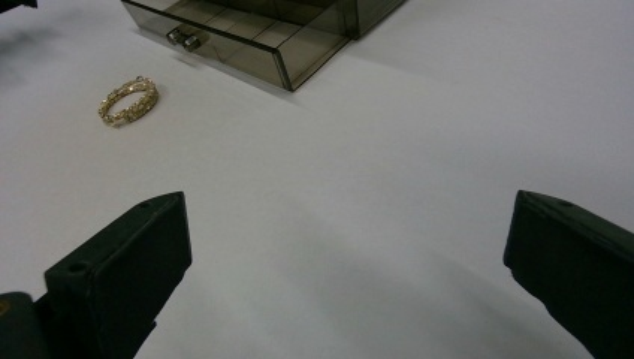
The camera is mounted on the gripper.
### Quick check: how far is the drawer knob seen at (180,38) from the surface at (494,255) (cm)? A rough figure will do. Tell me briefly.
Approximately 26 centimetres.

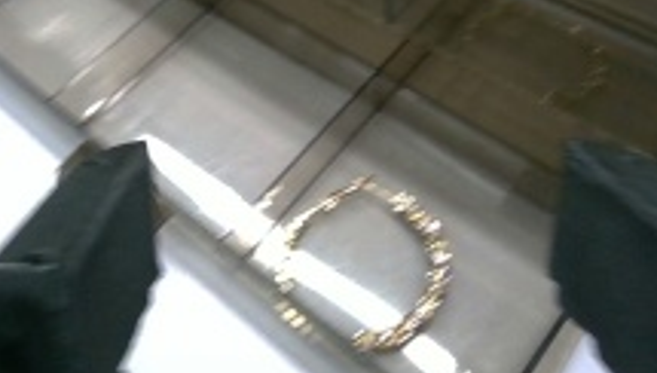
### Quick check: how far is the surface at (29,145) from the drawer seen at (111,16) (cm)? A rough figure will do. Tell me briefly.
Approximately 6 centimetres.

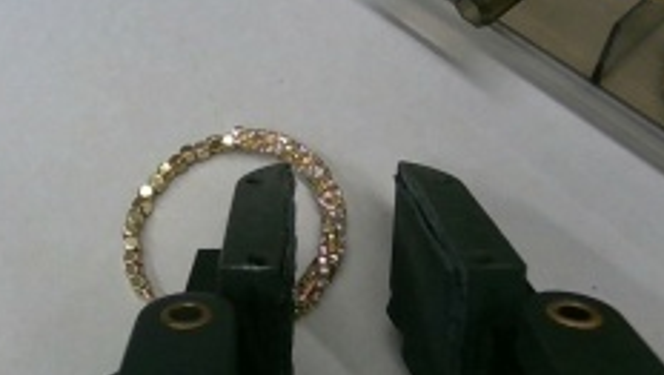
### Quick check: how far is the surface at (456,4) from the surface at (496,64) (cm)? A rough figure will do. Tell me briefly.
Approximately 2 centimetres.

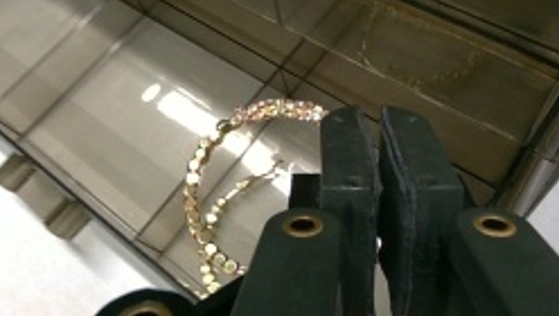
### Quick check: how far is the surface at (84,177) from the surface at (199,25) (cm)? A rough figure will do. Tell me briefly.
Approximately 6 centimetres.

